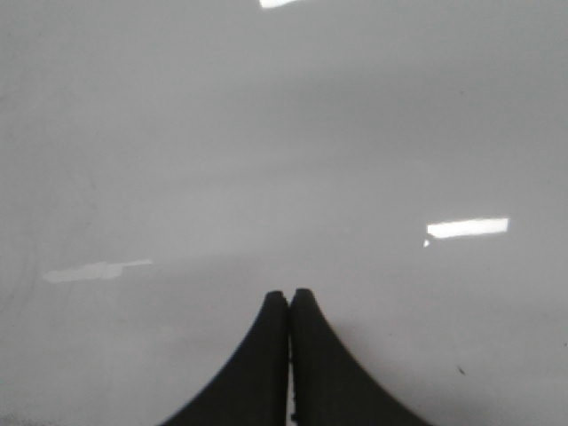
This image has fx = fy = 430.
[request] Does pixel (545, 282) sit beyond the 0.2 m mark from the camera? Write 1 for yes and 0 for no.
[reply] 0
[request] Which of pixel (455, 203) or pixel (67, 318) is the shorter distance from the camera?
[reply] pixel (455, 203)
[request] Work out how far pixel (499, 225) is from the camera's viewpoint. In m, please. Digits only.
[reply] 0.153
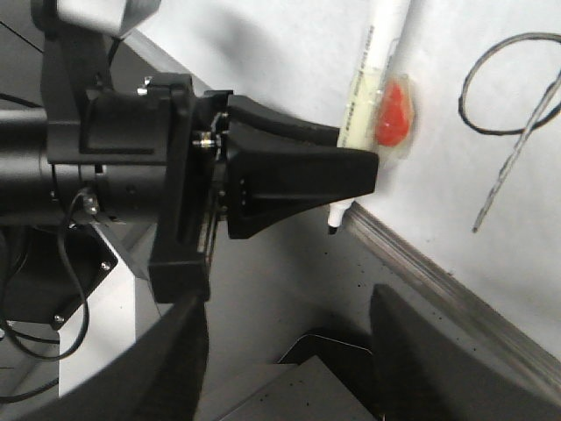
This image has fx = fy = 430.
[request] Does pixel (181, 211) sit beyond the 0.37 m mark from the camera? Write 1 for yes and 0 for no.
[reply] 0
[request] Which of pixel (74, 388) or pixel (519, 69) is the shorter distance from the camera?
[reply] pixel (74, 388)
[request] Work out how far pixel (269, 245) is from the camera's viewpoint. In m, please. Digits only.
[reply] 1.105
